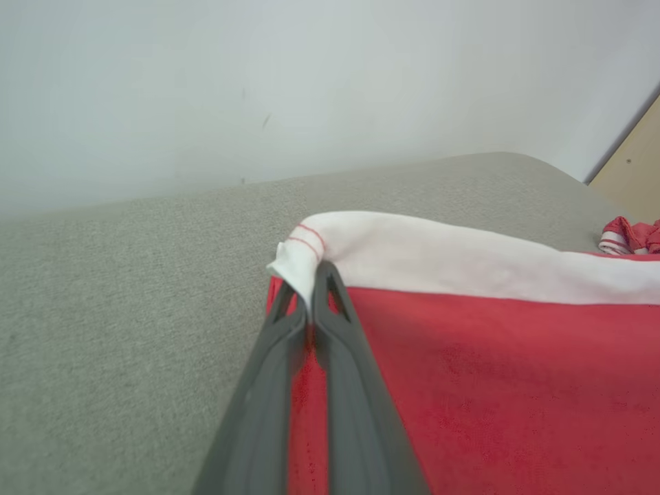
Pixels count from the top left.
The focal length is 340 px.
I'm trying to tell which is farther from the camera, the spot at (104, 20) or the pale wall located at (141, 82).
the pale wall located at (141, 82)

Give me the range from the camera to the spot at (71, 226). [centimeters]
about 22.2 cm

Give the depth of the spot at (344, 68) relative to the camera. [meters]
about 0.412 m

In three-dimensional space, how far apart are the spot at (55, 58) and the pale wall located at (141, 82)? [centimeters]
about 7.1 cm

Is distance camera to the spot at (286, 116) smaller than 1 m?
yes

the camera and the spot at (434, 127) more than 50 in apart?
no

